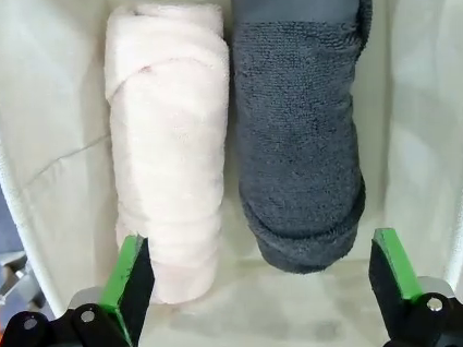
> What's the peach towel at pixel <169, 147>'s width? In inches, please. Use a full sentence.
The width of the peach towel at pixel <169, 147> is 2.9 inches.
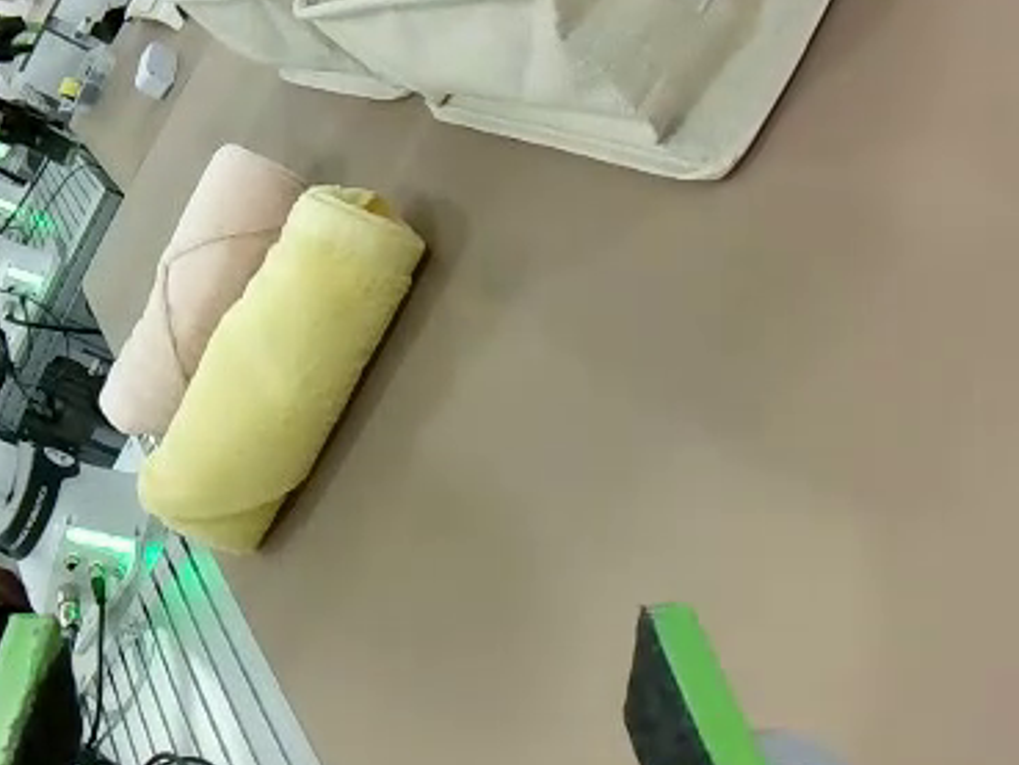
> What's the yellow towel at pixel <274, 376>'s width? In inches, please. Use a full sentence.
The width of the yellow towel at pixel <274, 376> is 3.4 inches.
